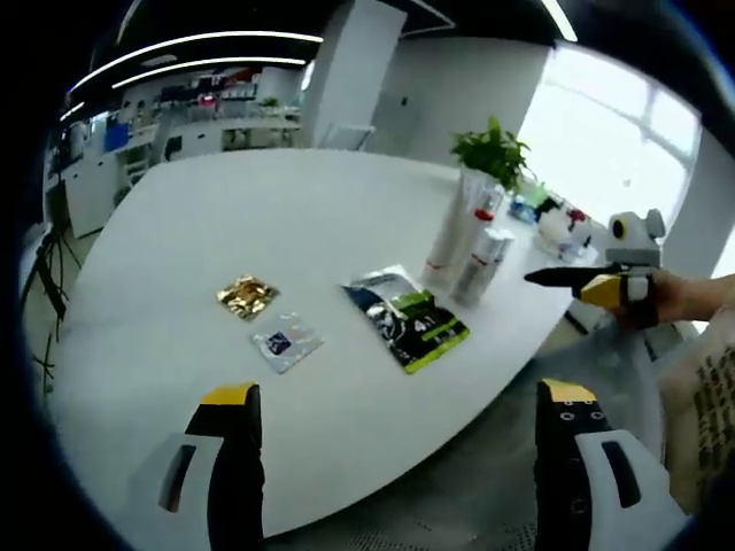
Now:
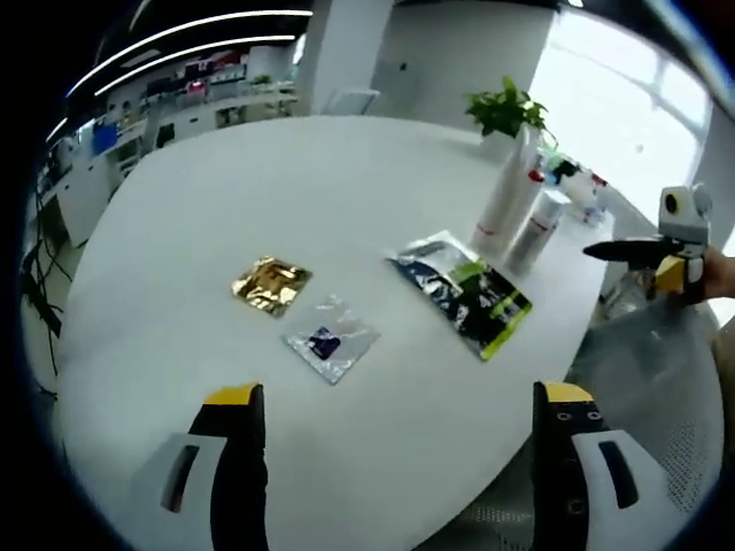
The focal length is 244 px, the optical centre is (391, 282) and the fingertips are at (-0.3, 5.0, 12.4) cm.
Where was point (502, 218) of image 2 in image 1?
[450, 254]
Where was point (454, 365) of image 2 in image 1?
[380, 374]
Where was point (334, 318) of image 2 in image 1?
[291, 325]
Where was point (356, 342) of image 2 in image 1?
[303, 345]
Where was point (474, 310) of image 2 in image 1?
[409, 332]
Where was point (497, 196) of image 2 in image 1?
[443, 234]
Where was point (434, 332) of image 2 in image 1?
[369, 346]
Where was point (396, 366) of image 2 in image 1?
[332, 368]
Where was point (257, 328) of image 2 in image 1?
[231, 329]
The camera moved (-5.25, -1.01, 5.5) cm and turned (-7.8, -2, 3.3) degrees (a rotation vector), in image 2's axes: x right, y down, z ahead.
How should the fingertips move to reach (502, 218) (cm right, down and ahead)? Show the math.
Match in image 1: (450, 254)
Lens distortion: too large to triangulate
Estimated depth ≈ 29.2 cm
Right of the camera ≈ 14.8 cm
Down from the camera ≈ -8.4 cm
Offset = (right, down, depth) - fingertips = (14.8, -8.4, 29.2) - (-0.3, 5.0, 12.4) = (15.1, -13.4, 16.8) cm
Is that point where the fingertips would close? no
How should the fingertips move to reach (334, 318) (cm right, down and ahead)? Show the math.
Match in image 1: (291, 325)
Lens distortion: too large to triangulate
Estimated depth ≈ 21.0 cm
Right of the camera = (x - centre x) · depth / focal length = (334 - 391) · 21.0 / 244 = -4.9 cm
Down from the camera = (y - centre y) · depth / focal length = (318 - 282) · 21.0 / 244 = 3.1 cm
Offset = (right, down, depth) - fingertips = (-4.9, 3.1, 21.0) - (-0.3, 5.0, 12.4) = (-4.6, -1.9, 8.6) cm
Is that point where the fingertips would close? no
